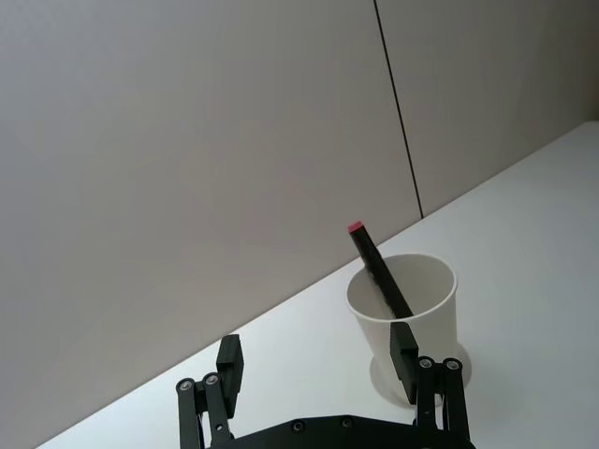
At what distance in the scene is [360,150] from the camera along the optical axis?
0.535 m

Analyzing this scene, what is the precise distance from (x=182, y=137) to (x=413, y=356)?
35.7 centimetres

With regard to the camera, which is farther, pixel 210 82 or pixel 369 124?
pixel 369 124

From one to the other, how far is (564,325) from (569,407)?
0.310 feet

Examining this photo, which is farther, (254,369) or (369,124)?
(369,124)

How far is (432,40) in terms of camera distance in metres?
0.539

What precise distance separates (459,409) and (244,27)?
42.8 centimetres

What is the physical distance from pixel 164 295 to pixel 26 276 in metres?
0.145

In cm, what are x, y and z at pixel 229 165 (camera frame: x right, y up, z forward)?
(-8.9, 6.7, 45.8)

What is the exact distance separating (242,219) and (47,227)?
0.216m

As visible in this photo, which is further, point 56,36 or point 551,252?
point 551,252

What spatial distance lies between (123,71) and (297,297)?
13.97 inches

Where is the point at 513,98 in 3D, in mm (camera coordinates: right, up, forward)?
(371, 211, 640)

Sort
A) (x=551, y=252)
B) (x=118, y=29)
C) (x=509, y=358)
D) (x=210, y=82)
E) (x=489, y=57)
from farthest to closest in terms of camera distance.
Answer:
(x=489, y=57)
(x=551, y=252)
(x=210, y=82)
(x=118, y=29)
(x=509, y=358)

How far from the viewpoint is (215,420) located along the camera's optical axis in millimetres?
144

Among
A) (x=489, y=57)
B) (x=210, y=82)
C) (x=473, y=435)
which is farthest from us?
(x=489, y=57)

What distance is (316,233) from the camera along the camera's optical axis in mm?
539

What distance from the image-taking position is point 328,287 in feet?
1.734

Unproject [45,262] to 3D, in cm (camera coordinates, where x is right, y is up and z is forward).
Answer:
(-27.6, -4.7, 39.4)

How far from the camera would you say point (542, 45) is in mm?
633

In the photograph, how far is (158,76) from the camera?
1.307ft

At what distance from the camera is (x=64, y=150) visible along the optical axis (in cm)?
37.7

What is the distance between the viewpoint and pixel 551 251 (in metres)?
0.460
